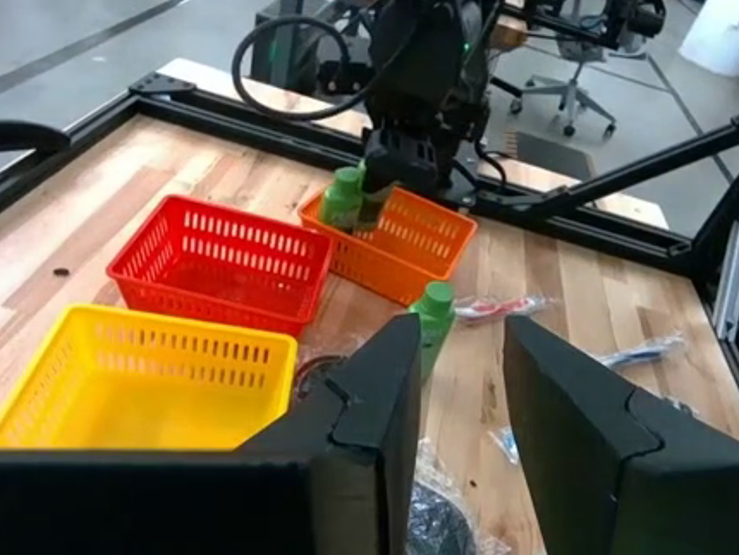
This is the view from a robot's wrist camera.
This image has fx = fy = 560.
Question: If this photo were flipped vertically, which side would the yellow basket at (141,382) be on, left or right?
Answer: left

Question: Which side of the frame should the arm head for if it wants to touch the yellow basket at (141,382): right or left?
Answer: left

